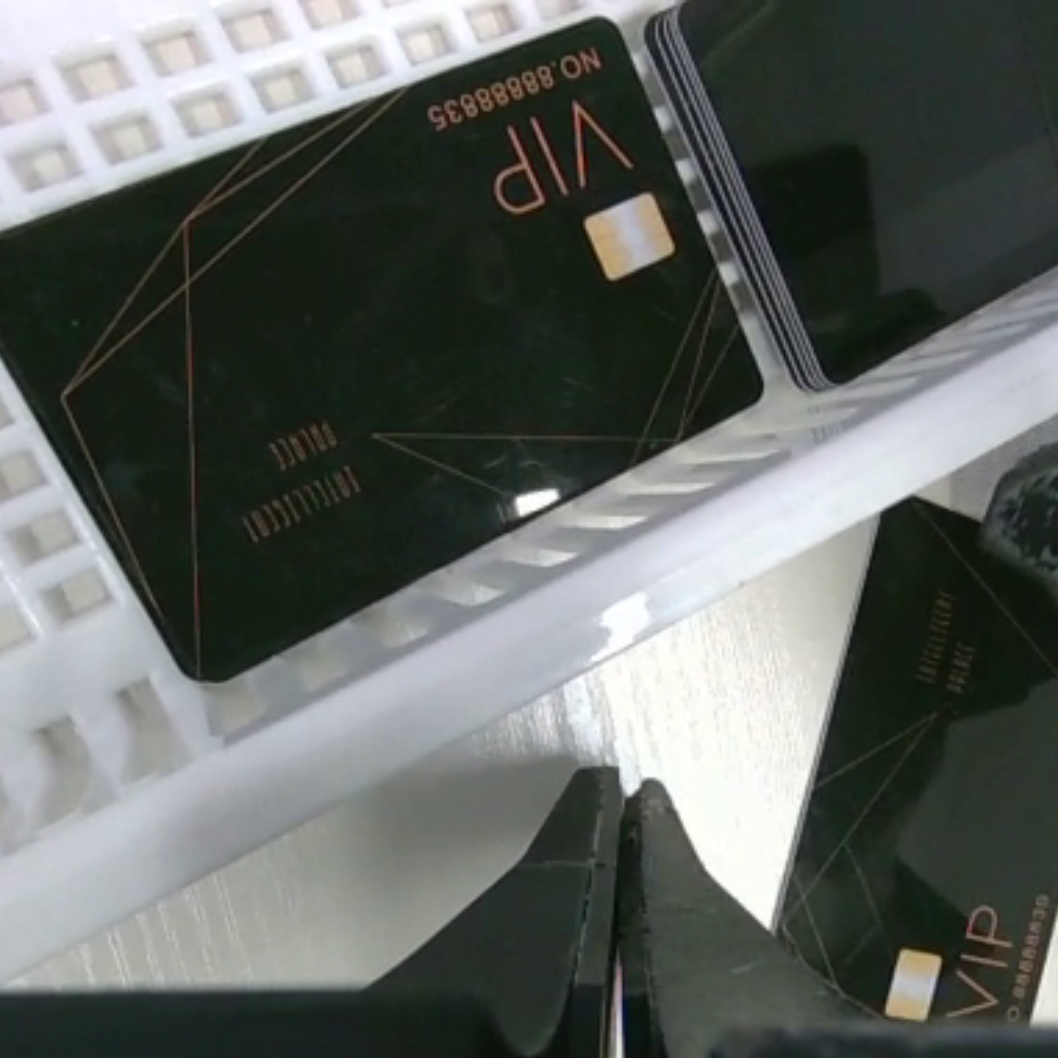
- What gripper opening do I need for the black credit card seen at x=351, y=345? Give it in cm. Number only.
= 5.4
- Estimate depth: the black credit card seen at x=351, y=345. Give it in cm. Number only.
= 13.2
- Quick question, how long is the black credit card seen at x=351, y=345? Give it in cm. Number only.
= 8.6
